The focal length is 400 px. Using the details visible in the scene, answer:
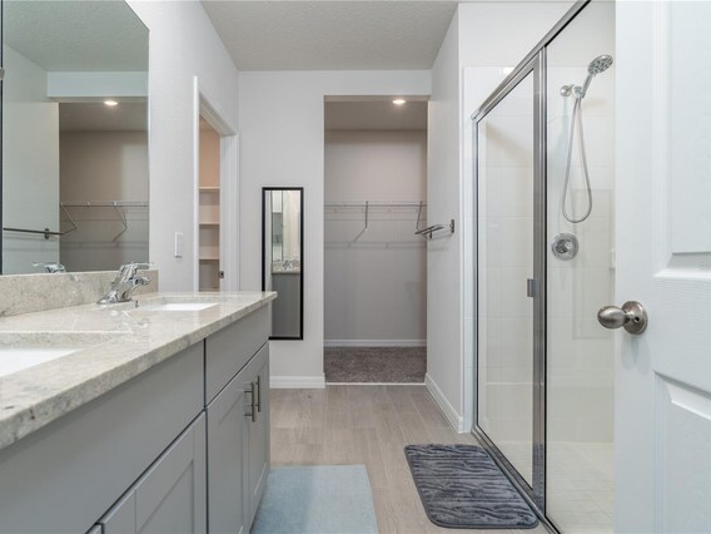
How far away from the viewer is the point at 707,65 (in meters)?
0.64

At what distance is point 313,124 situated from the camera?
10.4ft

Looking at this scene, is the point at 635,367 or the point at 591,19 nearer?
the point at 635,367

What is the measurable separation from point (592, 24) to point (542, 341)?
1.17 metres

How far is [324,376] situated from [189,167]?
2038 millimetres

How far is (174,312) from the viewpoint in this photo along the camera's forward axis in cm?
112

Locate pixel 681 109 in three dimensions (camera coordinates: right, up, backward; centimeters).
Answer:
(55, 26, -68)

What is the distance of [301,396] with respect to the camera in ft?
9.71

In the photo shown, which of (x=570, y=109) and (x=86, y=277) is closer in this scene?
(x=86, y=277)

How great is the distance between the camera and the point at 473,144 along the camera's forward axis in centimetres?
236

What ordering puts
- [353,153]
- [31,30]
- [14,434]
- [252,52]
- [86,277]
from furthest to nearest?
[353,153]
[252,52]
[86,277]
[31,30]
[14,434]

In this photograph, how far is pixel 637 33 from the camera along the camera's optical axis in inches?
30.7

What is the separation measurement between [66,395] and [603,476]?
1637 mm

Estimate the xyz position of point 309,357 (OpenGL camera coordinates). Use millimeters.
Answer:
(-372, -731, -3197)

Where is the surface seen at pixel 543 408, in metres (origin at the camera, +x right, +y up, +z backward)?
(0.75, -0.56, -1.61)

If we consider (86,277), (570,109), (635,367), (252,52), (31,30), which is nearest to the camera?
(635,367)

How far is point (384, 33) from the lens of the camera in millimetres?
2658

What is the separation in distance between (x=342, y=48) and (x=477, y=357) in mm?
2290

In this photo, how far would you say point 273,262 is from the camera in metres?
3.16

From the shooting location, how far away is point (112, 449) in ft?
1.78

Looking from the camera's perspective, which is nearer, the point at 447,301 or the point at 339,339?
the point at 447,301

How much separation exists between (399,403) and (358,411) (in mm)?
350

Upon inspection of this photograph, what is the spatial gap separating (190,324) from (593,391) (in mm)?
1452
